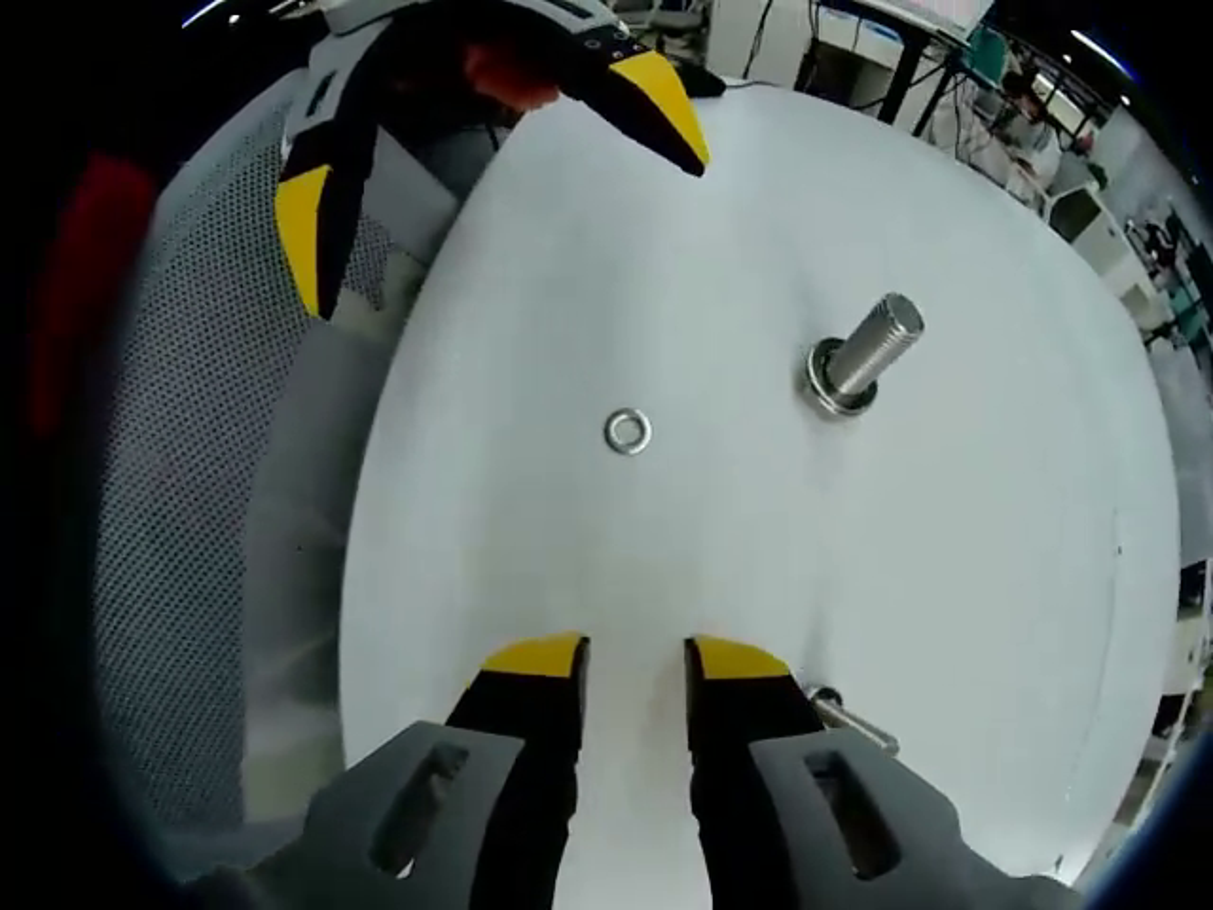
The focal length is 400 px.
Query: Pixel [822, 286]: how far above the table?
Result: 0.0 centimetres
